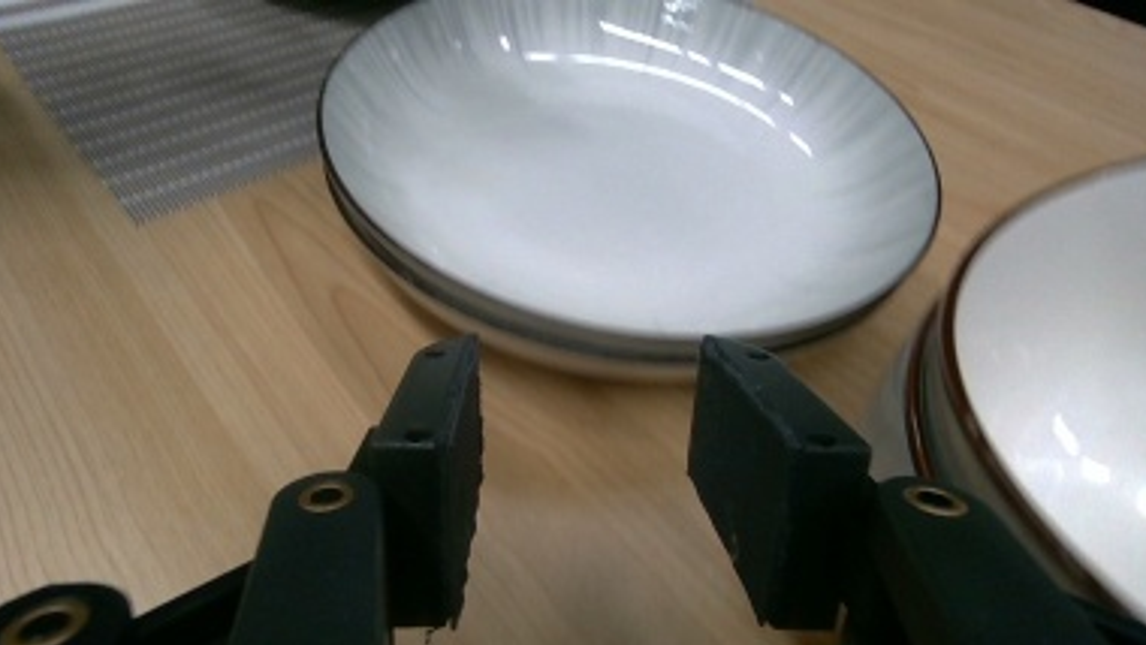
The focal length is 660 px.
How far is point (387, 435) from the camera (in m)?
0.073
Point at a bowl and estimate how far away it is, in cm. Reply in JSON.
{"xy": [1029, 393], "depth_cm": 9.2}
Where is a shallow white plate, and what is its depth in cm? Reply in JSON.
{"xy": [634, 176], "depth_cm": 22.7}
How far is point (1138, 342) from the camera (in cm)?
10.0
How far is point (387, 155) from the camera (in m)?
0.202
